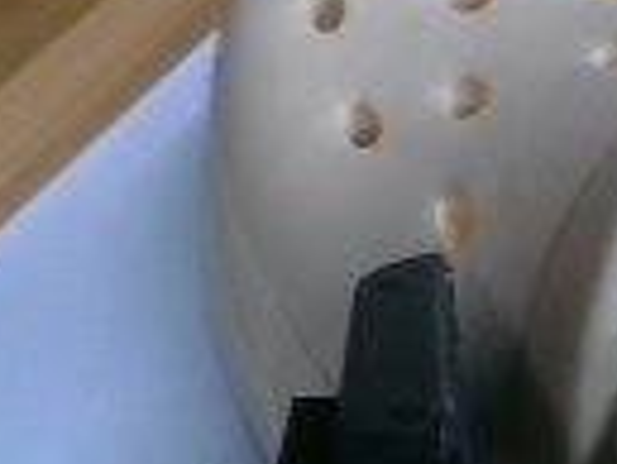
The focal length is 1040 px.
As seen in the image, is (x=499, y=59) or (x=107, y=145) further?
(x=107, y=145)

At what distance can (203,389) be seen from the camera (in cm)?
19.2

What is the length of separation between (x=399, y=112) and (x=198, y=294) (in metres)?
0.09

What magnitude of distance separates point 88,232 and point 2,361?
3.1 centimetres

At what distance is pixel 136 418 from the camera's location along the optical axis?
0.19 meters

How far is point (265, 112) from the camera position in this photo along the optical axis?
0.14m

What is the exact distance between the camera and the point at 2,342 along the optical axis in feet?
0.67

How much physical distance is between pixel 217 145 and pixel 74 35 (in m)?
0.10

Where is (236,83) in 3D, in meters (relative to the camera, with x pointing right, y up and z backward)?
(-0.009, 0.020, -0.145)

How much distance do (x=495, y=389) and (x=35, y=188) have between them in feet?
0.48

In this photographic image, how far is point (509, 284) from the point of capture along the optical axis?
0.330ft

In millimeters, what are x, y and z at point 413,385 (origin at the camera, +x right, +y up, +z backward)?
(8, -12, -79)

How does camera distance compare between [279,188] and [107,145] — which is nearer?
[279,188]

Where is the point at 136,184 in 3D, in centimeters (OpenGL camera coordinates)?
(-3.4, 1.0, -22.0)

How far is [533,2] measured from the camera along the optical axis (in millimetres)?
124

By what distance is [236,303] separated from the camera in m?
0.15

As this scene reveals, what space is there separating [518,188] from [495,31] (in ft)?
0.09

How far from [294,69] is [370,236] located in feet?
0.10

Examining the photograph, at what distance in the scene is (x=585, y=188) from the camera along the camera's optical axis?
9.6 cm

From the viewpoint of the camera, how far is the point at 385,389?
0.08 m
